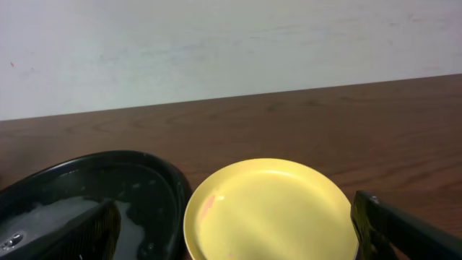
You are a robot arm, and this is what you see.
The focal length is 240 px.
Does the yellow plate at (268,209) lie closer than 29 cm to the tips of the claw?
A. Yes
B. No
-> A
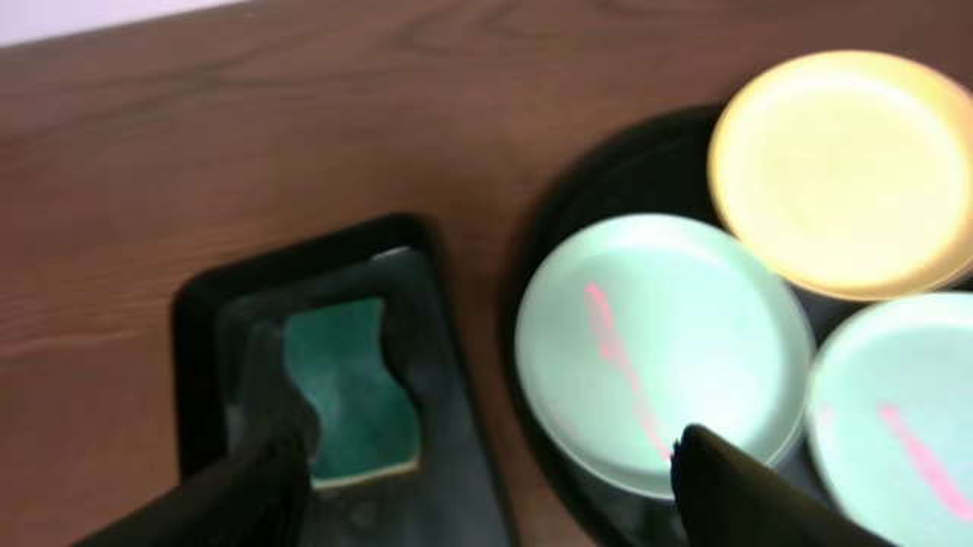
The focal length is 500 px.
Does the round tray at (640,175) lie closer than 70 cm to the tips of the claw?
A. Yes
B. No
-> A
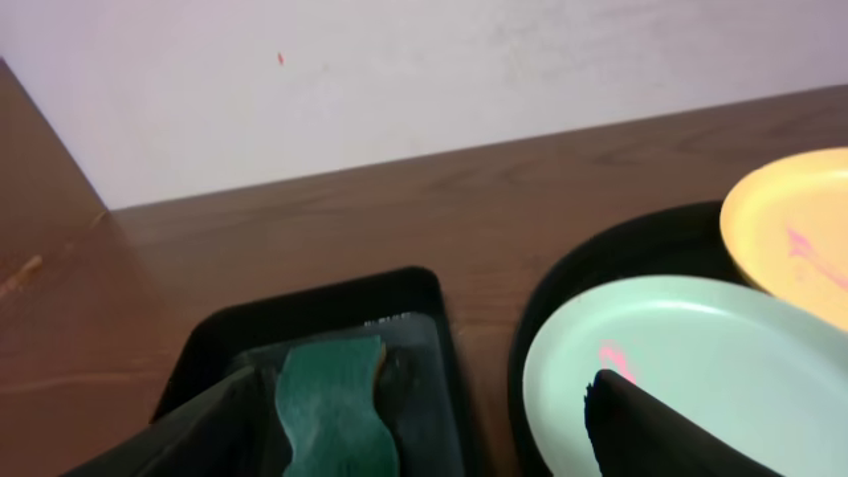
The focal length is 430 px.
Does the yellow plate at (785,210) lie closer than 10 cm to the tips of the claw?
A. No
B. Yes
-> A
